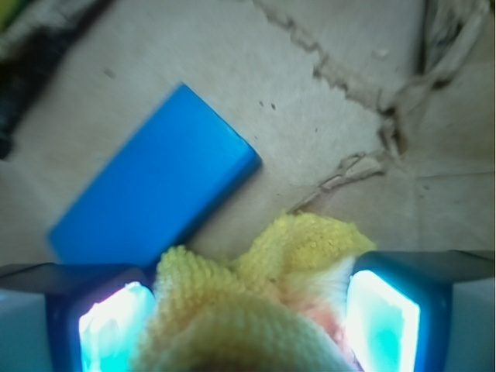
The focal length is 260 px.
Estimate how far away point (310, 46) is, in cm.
7.6
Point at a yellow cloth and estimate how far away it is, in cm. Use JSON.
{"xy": [284, 291], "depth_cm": 6.9}
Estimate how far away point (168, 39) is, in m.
0.085
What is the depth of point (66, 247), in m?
0.072
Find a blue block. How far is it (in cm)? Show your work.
Position in the image: (183, 163)
Endpoints: (112, 161), (189, 234)
Size in the image = √((189 − 112)² + (234 − 161)²) = 106 px
Real size ≈ 3.0 cm
Depth = focal length × real size / size in the image = 260 × 3.0 / 106 = 7.4 cm
